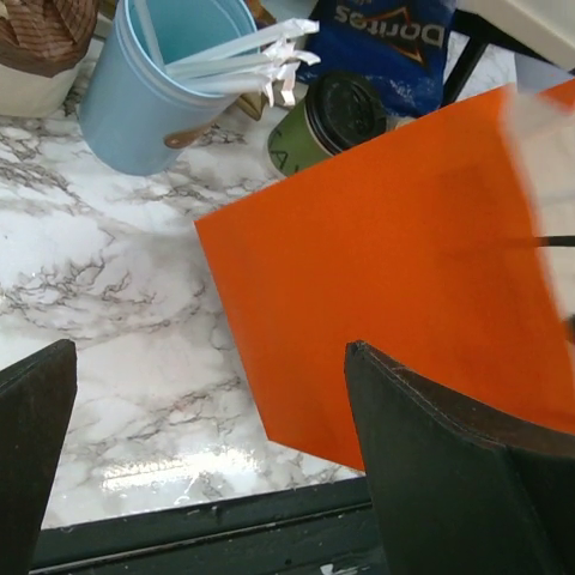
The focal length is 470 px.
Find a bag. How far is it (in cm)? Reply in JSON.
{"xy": [391, 42], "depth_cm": 54.6}
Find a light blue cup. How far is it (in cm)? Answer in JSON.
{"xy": [138, 119], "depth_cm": 36.6}
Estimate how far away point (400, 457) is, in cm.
10.2
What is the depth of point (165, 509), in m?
0.430
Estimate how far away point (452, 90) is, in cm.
60.4
